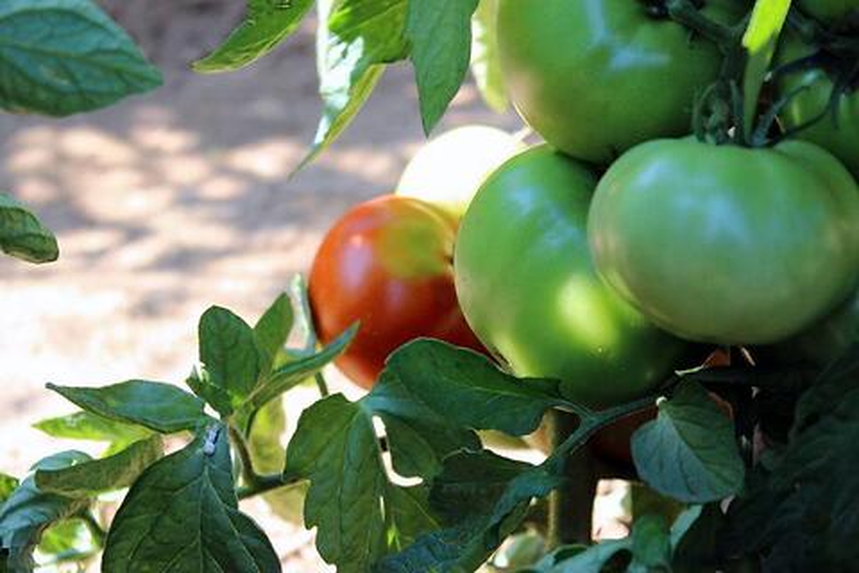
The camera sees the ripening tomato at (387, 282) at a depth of 82.2 centimeters.
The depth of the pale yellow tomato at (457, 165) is 83.7 centimeters.
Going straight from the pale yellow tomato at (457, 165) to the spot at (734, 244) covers 26.2 centimeters.
